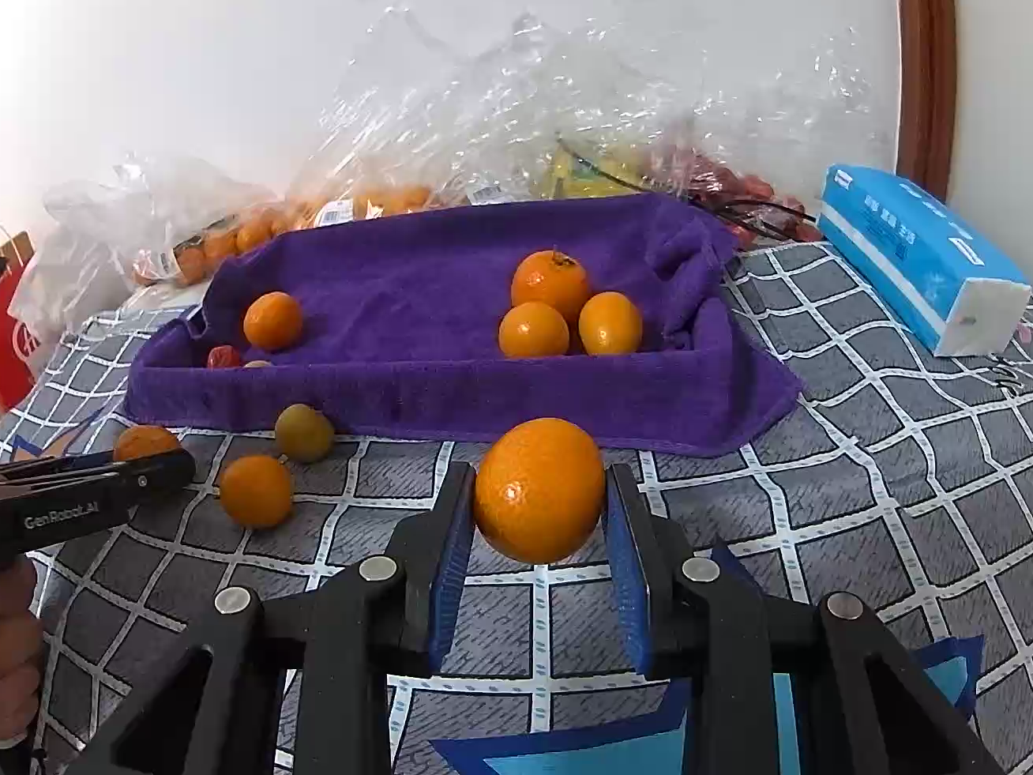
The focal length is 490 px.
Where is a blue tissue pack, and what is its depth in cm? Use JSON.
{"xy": [948, 274], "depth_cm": 18.8}
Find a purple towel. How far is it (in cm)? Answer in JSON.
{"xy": [404, 299], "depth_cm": 32.1}
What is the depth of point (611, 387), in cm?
19.1
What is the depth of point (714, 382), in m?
0.185
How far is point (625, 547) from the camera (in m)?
0.090
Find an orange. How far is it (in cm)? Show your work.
Location: (540, 477)
Edges: (475, 490), (604, 490)
Apparent size = 604 - 475 = 129 px
True size ≈ 3.0 cm
Distance = focal length * true size / apparent size = 490 * 3.0 / 129 = 11.4 cm
